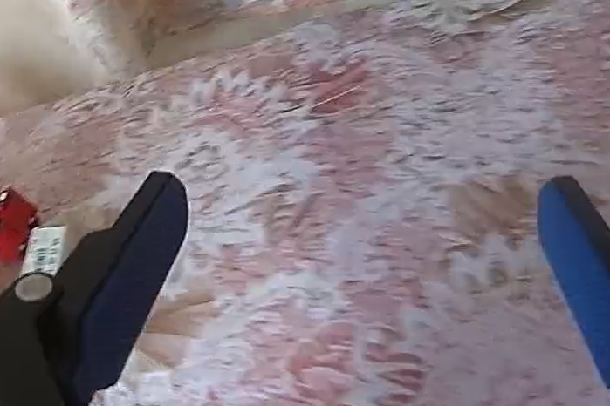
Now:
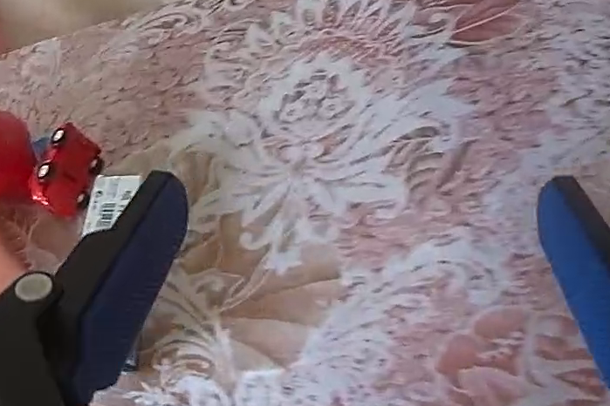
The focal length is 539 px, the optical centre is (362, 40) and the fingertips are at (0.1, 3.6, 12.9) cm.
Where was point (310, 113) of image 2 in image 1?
[196, 176]
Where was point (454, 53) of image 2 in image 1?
[310, 124]
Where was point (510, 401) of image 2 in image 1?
[342, 393]
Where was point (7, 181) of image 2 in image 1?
out of view
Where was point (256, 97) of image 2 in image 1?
[155, 164]
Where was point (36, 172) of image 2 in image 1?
out of view
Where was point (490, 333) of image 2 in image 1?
[326, 341]
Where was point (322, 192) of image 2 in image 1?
[202, 236]
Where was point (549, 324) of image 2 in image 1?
[373, 334]
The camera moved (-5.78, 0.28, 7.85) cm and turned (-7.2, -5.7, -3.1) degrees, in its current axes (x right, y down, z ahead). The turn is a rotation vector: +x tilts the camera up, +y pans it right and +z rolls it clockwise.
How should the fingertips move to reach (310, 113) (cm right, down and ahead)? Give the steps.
Match in image 1: (196, 176)
Lens distortion: too large to triangulate
Depth by eye ~ 31.7 cm
Right of the camera = (x - centre x) * depth / focal length = (310 - 362) * 31.7 / 539 = -3.1 cm
Down from the camera = (y - centre y) * depth / focal length = (113 - 40) * 31.7 / 539 = 4.3 cm
From the fingertips = (right, down, depth) - fingertips = (-3.1, 4.3, 31.7) - (0.1, 3.6, 12.9) = (-3.2, 0.7, 18.8) cm
Would the fingertips close on that exact spot? no
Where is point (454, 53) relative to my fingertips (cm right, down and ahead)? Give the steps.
Match in image 1: (310, 124)
Lens distortion: small
With the camera's turn undone = (310, 124) rotated by (7.2, 5.7, 3.1) degrees = (362, 54)
Parallax in x = 362 - 454 = -92 px
Pixels from centre = 362 - 362 = 0 px
Depth = (focal length * move right - pixels from centre * move ahead) / parallax = (539 * (-5.78) - 0 * 7.85) / (-92) = (-3115.42 - 0) / (-92) = -3115.42 / (-92) = 33.9 cm
Right of the camera = (x - centre x) * depth / focal length = (454 - 362) * 33.9 / 539 = 5.8 cm
Down from the camera = (y - centre y) * depth / focal length = (53 - 40) * 33.9 / 539 = 0.8 cm
From the fingertips = (right, down, depth) - fingertips = (5.8, 0.8, 33.9) - (0.1, 3.6, 12.9) = (5.7, -2.8, 21.0) cm
Would the fingertips close on that exact spot? no
